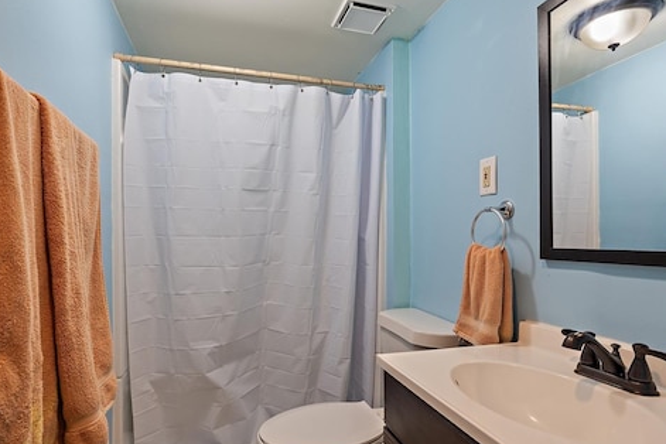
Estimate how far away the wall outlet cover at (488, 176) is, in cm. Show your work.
Edges: (488, 157), (487, 195)
Actual size: about 13.7 cm
Size in pixels = sqrt((488 - 487)^2 + (195 - 157)^2) = 38 px
Focal length: about 350 px
Distance = focal length * actual size / size in pixels = 350 * 13.7 / 38 = 126.2 cm
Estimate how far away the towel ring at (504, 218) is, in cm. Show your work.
Edges: (502, 201), (502, 246)
Actual size: about 14.9 cm
Size in pixels = 246 - 201 = 45 px
Distance = focal length * actual size / size in pixels = 350 * 14.9 / 45 = 115.9 cm
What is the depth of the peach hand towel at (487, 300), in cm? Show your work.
Edges: (494, 246), (483, 345)
Actual size: about 31.2 cm
Size in pixels = sqrt((494 - 483)^2 + (345 - 246)^2) = 100 px
Distance = focal length * actual size / size in pixels = 350 * 31.2 / 100 = 109.2 cm
